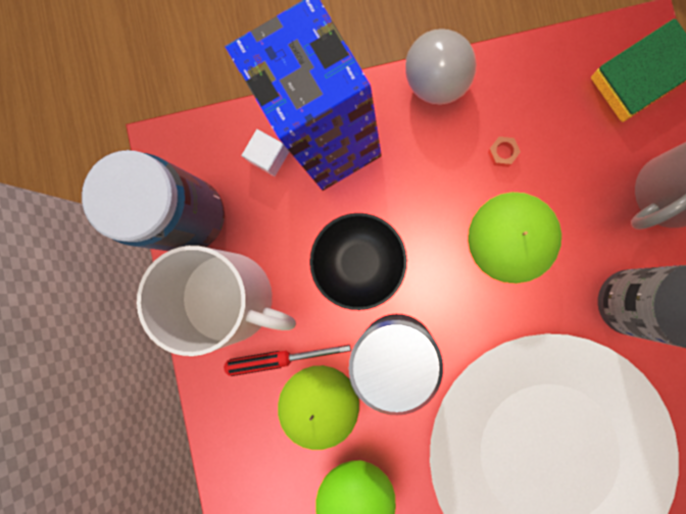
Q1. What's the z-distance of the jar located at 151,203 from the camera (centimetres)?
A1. 42.4 cm

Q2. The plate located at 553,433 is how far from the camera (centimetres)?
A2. 49.3 cm

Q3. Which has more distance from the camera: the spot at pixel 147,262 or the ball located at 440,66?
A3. the spot at pixel 147,262

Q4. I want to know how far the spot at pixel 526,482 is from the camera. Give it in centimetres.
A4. 49.4 cm

